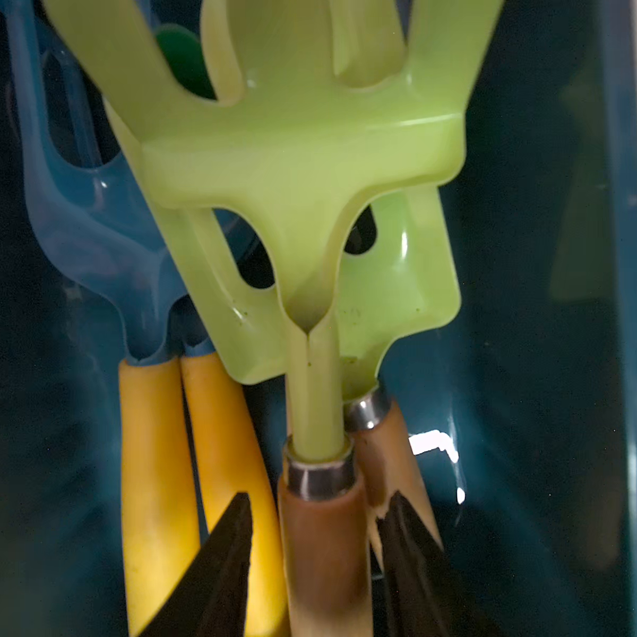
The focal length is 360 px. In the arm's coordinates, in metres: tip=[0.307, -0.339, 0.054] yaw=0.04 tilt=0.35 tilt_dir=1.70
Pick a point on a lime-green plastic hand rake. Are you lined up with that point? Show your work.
Lime-green plastic hand rake: pixel (301, 165)
Where the gripper would land: (315, 515)
Gap right in the picture ~ -0.002 m
Gap up in the picture ~ 0.081 m
Picture right, in the arm's axes = (cos(yaw), sin(yaw)) = (cos(0.04), sin(0.04)) = (0.999, 0.040)
Picture up, in the arm's axes = (-sin(yaw), cos(yaw)) = (-0.040, 0.999)
Move = gap right * picture right + gap up * picture up = -0.002 * (0.999, 0.040) + 0.081 * (-0.040, 0.999) = (-0.005, 0.081) m
New position = tip + move = (0.307, -0.339) + (-0.005, 0.081) = (0.302, -0.258) m
Distance to move = sqrt((-0.005)**2 + 0.081**2) = 0.081 m
Lined up (within 0.02 m)? 0.081 >= 0.02, so no
